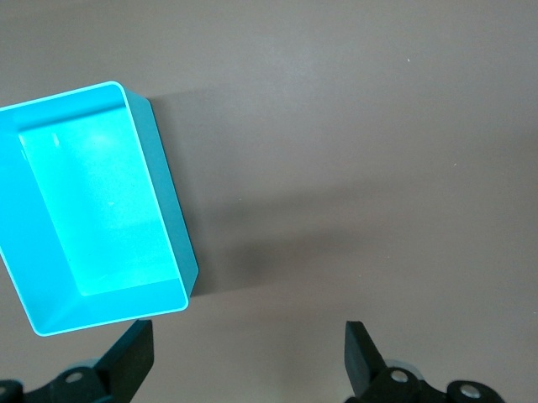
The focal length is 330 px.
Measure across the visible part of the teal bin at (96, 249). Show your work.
Actual span ≈ 32.5 cm
Edges: (58, 94), (114, 321)
Apparent span = sqrt((114 - 58)^2 + (321 - 94)^2) = 234 px
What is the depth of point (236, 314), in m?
0.58
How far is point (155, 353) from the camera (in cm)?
60.6
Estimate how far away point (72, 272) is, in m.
0.57
